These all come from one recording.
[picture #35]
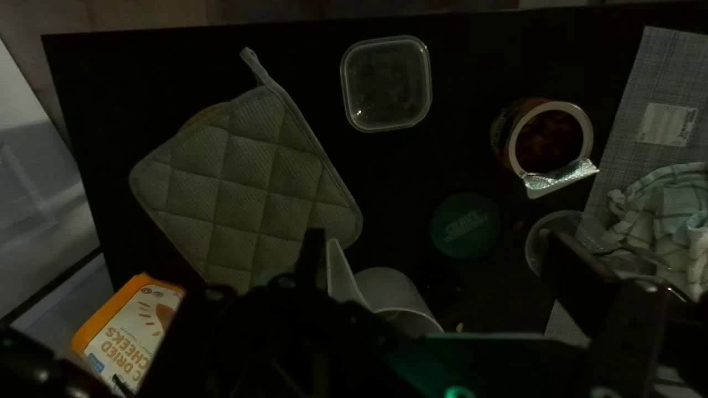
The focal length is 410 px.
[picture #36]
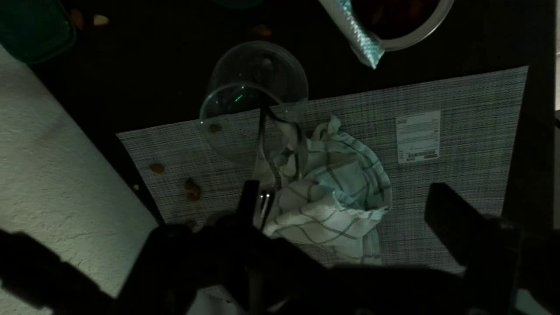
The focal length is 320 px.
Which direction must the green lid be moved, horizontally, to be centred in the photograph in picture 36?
right

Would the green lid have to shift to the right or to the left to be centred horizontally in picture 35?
left

